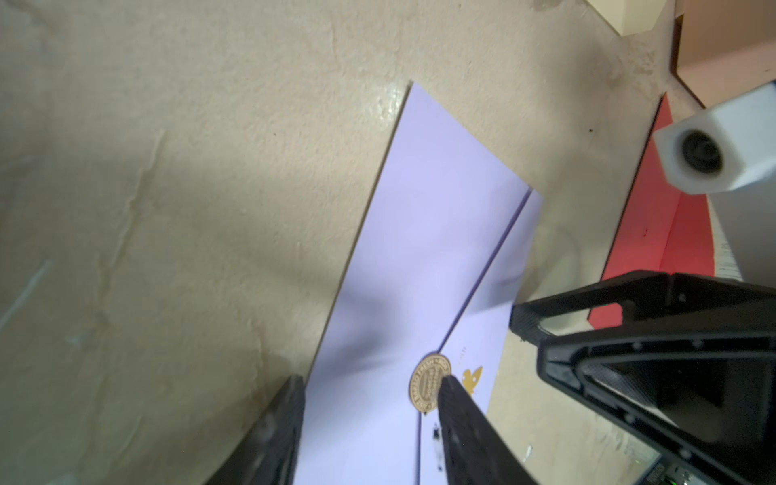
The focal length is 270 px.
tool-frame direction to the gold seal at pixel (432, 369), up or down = down
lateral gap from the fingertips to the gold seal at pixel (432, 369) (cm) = right by 2.7
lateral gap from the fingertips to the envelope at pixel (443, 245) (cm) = right by 3.1
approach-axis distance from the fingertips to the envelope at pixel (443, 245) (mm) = 48
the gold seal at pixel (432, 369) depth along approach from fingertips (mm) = 26
